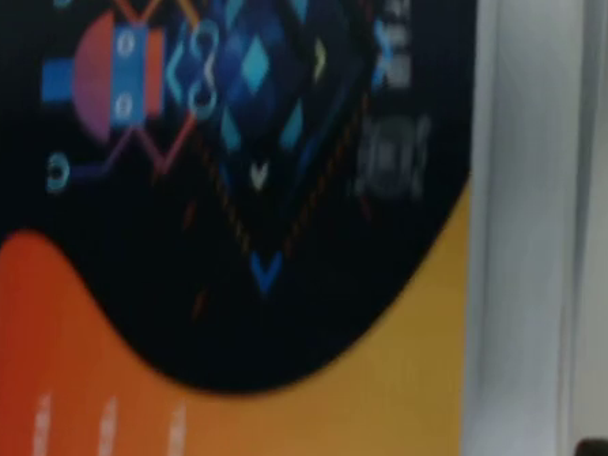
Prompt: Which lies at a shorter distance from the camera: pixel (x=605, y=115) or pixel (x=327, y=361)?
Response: Pixel (x=327, y=361)

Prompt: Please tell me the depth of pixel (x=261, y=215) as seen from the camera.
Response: 6.6 in

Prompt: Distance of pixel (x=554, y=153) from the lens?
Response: 6.2 in

